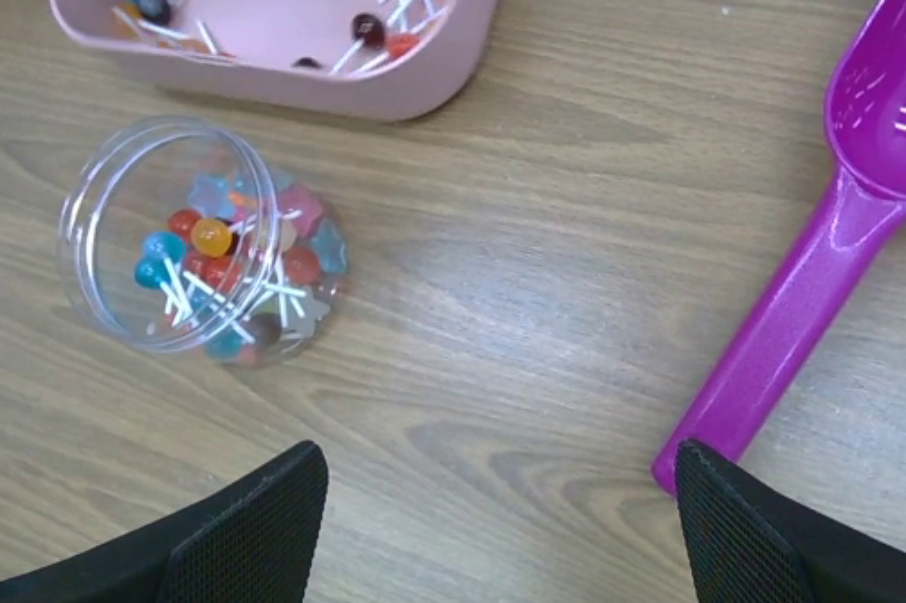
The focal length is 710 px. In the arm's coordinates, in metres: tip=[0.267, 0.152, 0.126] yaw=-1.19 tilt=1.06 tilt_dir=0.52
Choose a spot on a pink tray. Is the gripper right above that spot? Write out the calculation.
Pink tray: pixel (278, 8)
Spot straight below the gripper: (588, 467)
Gap right in the image ≈ -0.134 m
Gap up in the image ≈ 0.207 m
Image right, in the arm's axes = (cos(yaw), sin(yaw)) = (cos(-1.19), sin(-1.19)) = (0.372, -0.928)
Image up, in the arm's axes = (-sin(yaw), cos(yaw)) = (0.928, 0.372)
Move = gap right × image right + gap up × image up = -0.134 × (0.372, -0.928) + 0.207 × (0.928, 0.372) = (0.142, 0.201) m
Target = tip + move = (0.267, 0.152) + (0.142, 0.201) = (0.409, 0.353) m
Distance to move = √(0.142² + 0.201²) = 0.246 m
Lined up (within 0.02 m)? 0.246 ≥ 0.02, so no
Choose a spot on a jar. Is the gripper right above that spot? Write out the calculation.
Jar: pixel (193, 249)
Spot straight below the gripper: (588, 467)
Gap right in the image ≈ -0.150 m
Gap up in the image ≈ 0.087 m
Image right, in the arm's axes = (cos(yaw), sin(yaw)) = (cos(-1.19), sin(-1.19)) = (0.372, -0.928)
Image up, in the arm's axes = (-sin(yaw), cos(yaw)) = (0.928, 0.372)
Move = gap right × image right + gap up × image up = -0.150 × (0.372, -0.928) + 0.087 × (0.928, 0.372) = (0.025, 0.172) m
Target = tip + move = (0.267, 0.152) + (0.025, 0.172) = (0.292, 0.324) m
Distance to move = √(0.025² + 0.172²) = 0.174 m
Lined up (within 0.02 m)? 0.174 ≥ 0.02, so no
